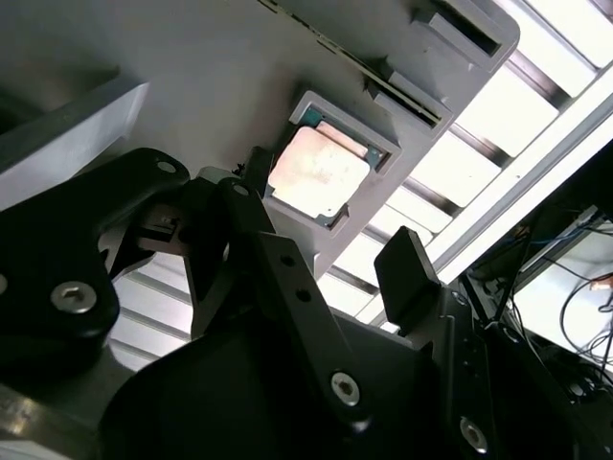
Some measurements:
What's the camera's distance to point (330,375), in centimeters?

6.5 cm

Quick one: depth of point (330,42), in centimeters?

16.1 cm

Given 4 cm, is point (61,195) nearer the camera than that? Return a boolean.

False

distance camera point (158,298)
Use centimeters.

27.8 cm

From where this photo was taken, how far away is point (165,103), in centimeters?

19.3 cm

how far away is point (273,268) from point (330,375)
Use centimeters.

2.7 cm

